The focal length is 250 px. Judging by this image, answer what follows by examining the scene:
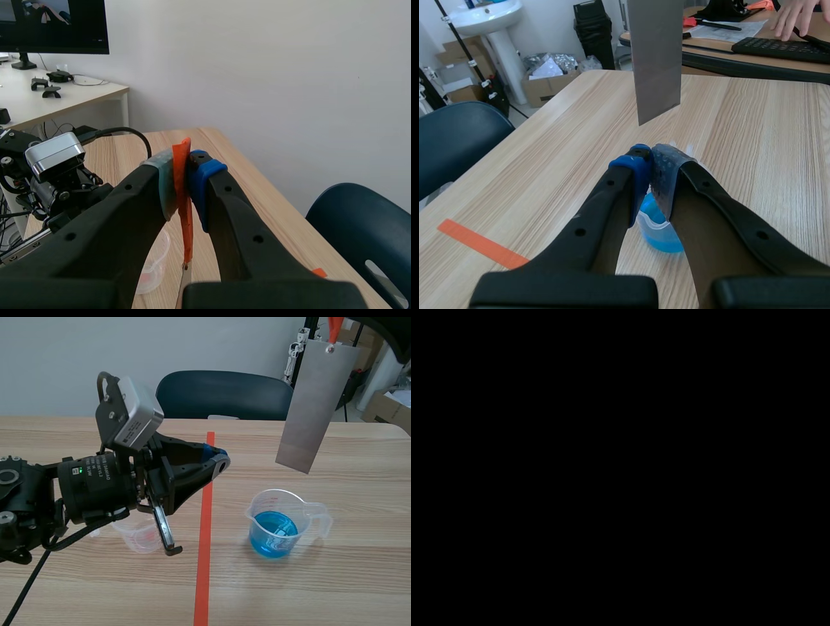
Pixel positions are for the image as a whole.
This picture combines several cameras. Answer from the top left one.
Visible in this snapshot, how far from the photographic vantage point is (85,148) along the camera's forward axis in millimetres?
795

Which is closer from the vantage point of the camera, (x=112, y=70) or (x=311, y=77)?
(x=311, y=77)

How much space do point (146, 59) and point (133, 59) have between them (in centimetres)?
8.1

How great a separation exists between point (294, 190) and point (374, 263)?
0.657 metres

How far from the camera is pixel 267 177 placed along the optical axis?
1235 mm

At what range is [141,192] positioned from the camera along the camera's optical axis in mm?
87

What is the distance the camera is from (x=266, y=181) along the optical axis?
2.446 ft

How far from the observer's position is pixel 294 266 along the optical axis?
0.056m

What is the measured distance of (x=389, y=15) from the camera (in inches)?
30.33

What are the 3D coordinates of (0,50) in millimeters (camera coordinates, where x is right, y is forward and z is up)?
(-870, 1031, 429)

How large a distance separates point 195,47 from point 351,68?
62.9 cm

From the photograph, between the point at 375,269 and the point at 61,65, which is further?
the point at 61,65

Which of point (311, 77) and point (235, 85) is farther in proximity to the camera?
point (235, 85)

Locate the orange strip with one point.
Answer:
[187,200]

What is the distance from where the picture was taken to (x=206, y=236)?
0.548m

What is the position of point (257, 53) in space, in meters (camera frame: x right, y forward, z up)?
(0.190, 1.003, 0.398)

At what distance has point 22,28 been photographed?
3.325ft

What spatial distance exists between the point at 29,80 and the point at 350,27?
1487 mm
